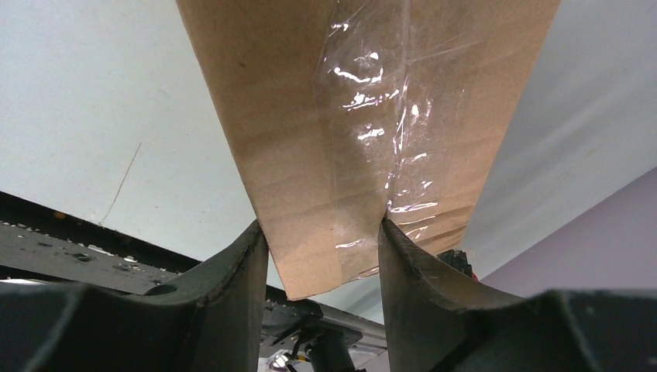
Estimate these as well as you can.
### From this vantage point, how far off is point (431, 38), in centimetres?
8.5 centimetres

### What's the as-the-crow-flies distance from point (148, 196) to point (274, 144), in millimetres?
181 millimetres

